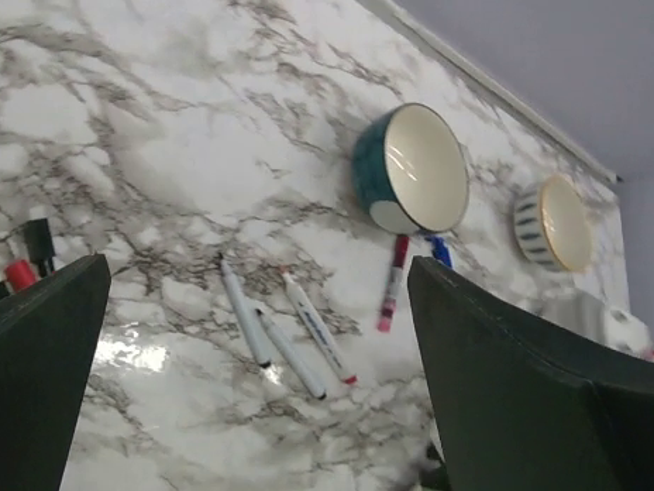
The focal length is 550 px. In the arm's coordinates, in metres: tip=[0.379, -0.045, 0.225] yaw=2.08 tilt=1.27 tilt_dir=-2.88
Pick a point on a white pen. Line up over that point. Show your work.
White pen: pixel (298, 296)
Going straight down, the gripper lands at: (35, 325)
Offset right in the image ≈ 0.185 m
Offset up in the image ≈ 0.030 m
Image right, in the arm's axes = (cos(yaw), sin(yaw)) = (cos(2.08), sin(2.08)) = (-0.487, 0.873)
Image up, in the arm's axes = (-sin(yaw), cos(yaw)) = (-0.873, -0.487)
Move = offset right × image right + offset up × image up = 0.185 × (-0.487, 0.873) + 0.030 × (-0.873, -0.487) = (-0.116, 0.147) m
New position = tip + move = (0.379, -0.045) + (-0.116, 0.147) = (0.263, 0.102) m
Length of the move = √((-0.116)² + 0.147²) = 0.187 m
Lined up before the move (within 0.02 m)? 0.187 ≥ 0.02, so no
